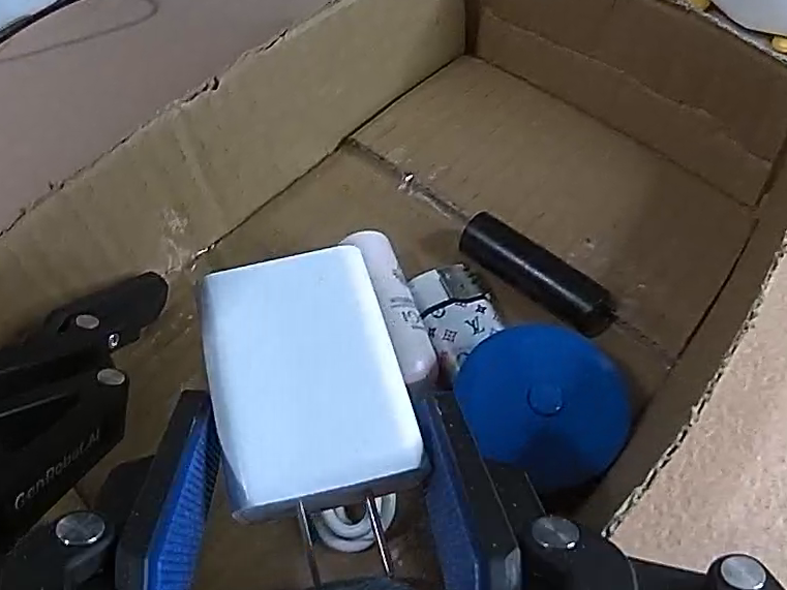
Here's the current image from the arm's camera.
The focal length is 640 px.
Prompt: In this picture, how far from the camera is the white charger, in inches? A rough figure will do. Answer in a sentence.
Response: From the lens, the white charger is about 4 inches away.

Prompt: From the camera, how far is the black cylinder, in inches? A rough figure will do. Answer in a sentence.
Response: From the viewpoint of this photo, the black cylinder is 8 inches away.

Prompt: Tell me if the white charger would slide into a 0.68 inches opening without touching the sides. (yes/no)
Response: No.

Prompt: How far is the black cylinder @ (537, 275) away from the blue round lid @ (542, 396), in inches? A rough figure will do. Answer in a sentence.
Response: The direct distance between the black cylinder and the blue round lid works out to 2 inches.

